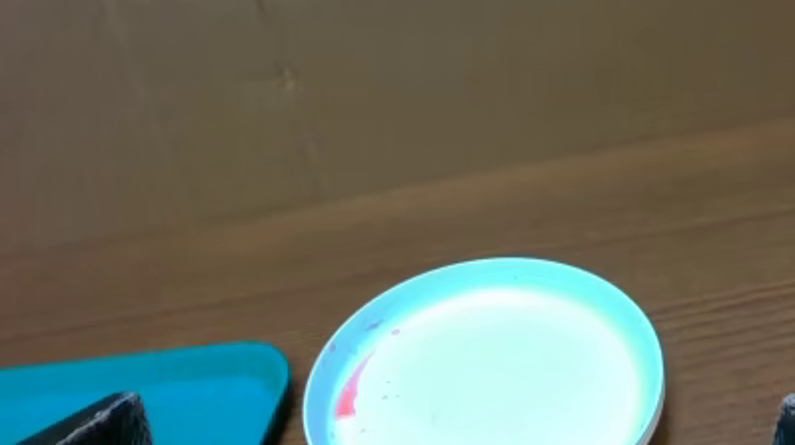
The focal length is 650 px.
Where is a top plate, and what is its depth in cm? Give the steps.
Location: (494, 394)
Opposite edges: (304, 403), (664, 403)
Apparent size = 664 - 304 = 360 px
Physical size ≈ 18.0 cm
Distance = focal length × physical size / apparent size = 650 × 18.0 / 360 = 32.5 cm
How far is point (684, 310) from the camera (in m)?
0.383
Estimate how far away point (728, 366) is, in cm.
33.7
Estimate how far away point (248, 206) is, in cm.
66.7
